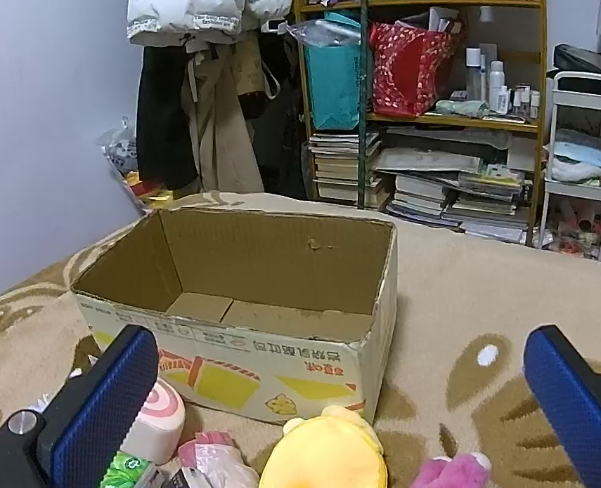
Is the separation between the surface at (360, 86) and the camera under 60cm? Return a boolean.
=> False
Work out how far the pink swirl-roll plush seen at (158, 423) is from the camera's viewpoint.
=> 28.3cm.
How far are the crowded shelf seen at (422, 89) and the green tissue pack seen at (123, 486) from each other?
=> 108.7cm.
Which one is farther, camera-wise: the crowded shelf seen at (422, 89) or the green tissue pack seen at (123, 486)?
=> The crowded shelf.
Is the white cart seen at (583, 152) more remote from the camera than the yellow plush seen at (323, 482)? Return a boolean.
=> True
